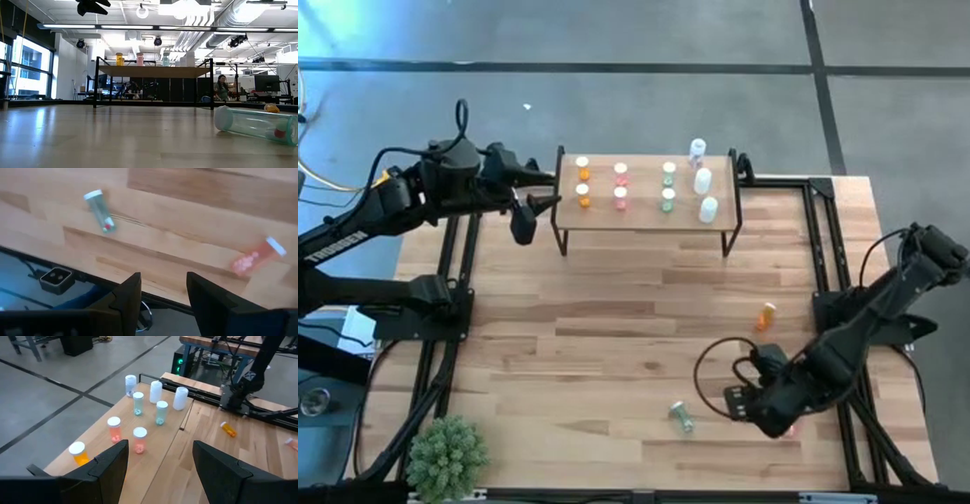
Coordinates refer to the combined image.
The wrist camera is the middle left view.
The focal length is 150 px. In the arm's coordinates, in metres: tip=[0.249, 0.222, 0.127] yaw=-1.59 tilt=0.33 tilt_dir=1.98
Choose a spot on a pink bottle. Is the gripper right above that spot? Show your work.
Pink bottle: at (258, 256)
Going straight down, the gripper lands at: (186, 223)
Error right in the picture ≈ 0.107 m
Error up in the picture ≈ -0.040 m
Picture right, in the arm's axes = (cos(yaw), sin(yaw)) = (cos(-1.59), sin(-1.59)) = (-0.019, -1.000)
Picture up, in the arm's axes = (-sin(yaw), cos(yaw)) = (1.000, -0.019)
Move = error right × picture right + error up × picture up = 0.107 × (-0.019, -1.000) + (-0.040) × (1.000, -0.019) = (-0.042, -0.106) m
Target = tip + move = (0.249, 0.222) + (-0.042, -0.106) = (0.207, 0.116) m
Distance to move = √((-0.042)² + (-0.106)²) = 0.114 m
Lined up (within 0.02 m)? 0.114 ≥ 0.02, so no
